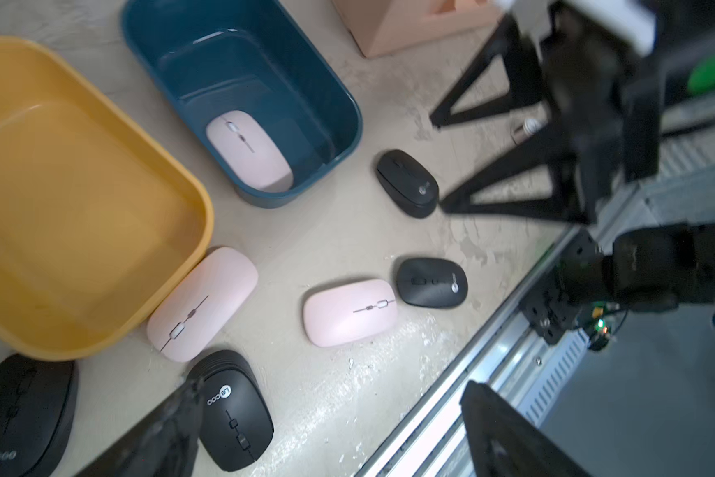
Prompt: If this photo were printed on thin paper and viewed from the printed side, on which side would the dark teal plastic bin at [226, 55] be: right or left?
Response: left

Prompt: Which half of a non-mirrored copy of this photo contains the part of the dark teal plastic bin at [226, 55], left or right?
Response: left

